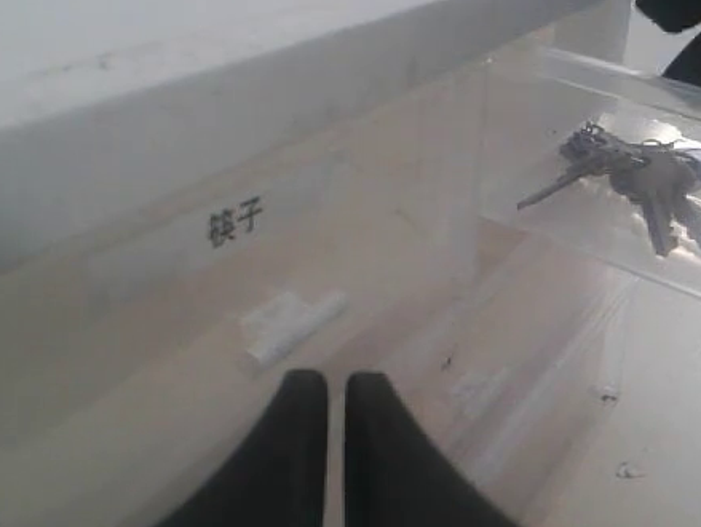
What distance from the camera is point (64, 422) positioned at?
4.13 inches

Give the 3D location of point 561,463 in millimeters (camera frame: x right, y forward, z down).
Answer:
(93, 351, 88)

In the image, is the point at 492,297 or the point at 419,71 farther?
the point at 492,297

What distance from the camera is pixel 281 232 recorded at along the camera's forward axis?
0.423 feet

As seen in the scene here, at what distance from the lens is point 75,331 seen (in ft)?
0.329

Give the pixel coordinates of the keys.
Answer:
(637, 178)

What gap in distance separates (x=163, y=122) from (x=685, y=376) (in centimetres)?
40.0

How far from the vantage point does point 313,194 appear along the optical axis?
134 mm

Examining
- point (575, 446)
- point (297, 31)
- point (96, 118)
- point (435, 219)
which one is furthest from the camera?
point (575, 446)

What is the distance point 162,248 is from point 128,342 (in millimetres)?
15

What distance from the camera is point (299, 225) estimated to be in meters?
0.133

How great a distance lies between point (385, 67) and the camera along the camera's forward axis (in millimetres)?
127

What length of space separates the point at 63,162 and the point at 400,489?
48mm

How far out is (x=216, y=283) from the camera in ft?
0.390

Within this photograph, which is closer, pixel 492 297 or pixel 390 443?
pixel 390 443

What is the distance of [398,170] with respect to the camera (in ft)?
0.530

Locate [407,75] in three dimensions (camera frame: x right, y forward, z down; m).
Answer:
(0.010, 0.134, -0.032)

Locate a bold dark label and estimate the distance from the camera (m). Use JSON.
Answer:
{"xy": [235, 222], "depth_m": 0.116}
